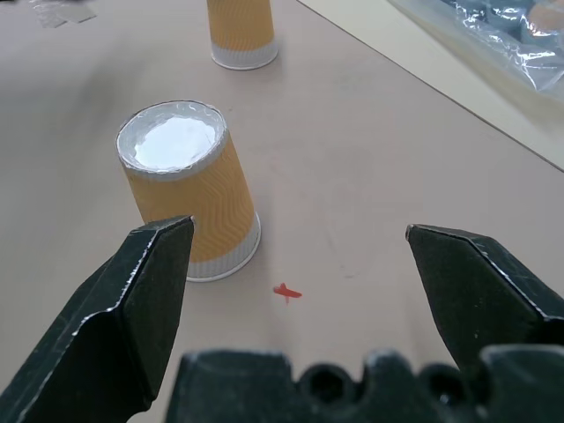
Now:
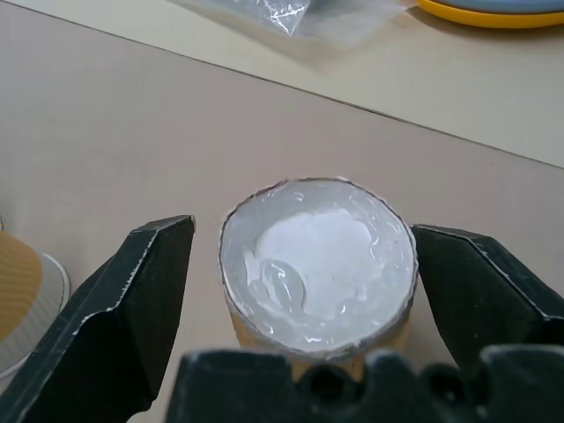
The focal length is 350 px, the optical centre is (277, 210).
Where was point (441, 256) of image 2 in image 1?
on the gripper
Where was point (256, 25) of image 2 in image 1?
[498, 68]
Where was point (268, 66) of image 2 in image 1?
[500, 115]
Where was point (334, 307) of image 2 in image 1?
out of view
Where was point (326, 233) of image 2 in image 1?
out of view
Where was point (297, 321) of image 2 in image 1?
out of view
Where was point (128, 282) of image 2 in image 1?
on the gripper
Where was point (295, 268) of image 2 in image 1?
out of view
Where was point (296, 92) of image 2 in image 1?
[526, 153]
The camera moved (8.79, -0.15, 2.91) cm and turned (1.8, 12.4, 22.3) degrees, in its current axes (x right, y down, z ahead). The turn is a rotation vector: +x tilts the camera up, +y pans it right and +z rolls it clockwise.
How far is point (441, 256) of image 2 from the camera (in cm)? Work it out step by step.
In image 1: it moves with the camera, so can't triangulate
Depth by eye: about 8.7 cm
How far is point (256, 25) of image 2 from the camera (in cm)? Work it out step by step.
In image 1: (498, 68)
Lens distortion: small
Corrected for the turn = (498, 68) rotated by (-1.8, -12.4, -22.3) degrees = (344, 40)
Parallax in x = 344 - 256 = 88 px
Pixels from centre = 344 - 277 = 67 px
Depth = (focal length * move right - pixels from centre * move ahead) / parallax = (350 * 8.79 - 67 * 2.91) / 88 = (3076.5 - 194.97) / 88 = 2881.53 / 88 = 32.7 cm
